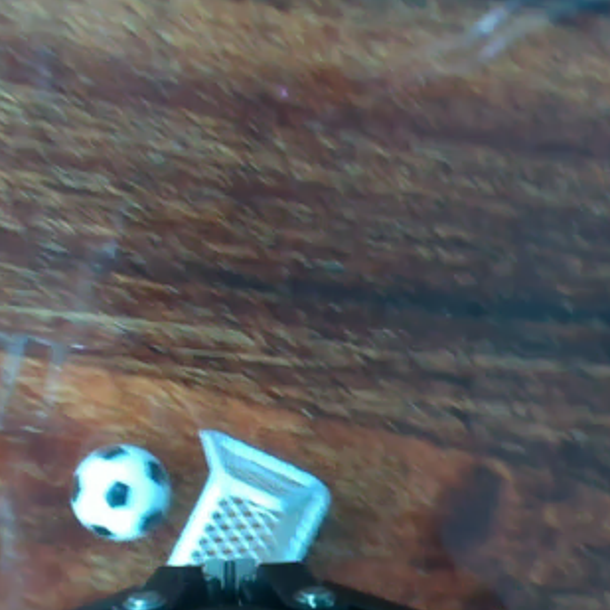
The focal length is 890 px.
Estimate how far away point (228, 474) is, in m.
0.304
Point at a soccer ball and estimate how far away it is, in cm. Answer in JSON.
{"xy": [119, 502], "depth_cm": 32.7}
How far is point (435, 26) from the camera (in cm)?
35.7
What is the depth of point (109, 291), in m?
0.352
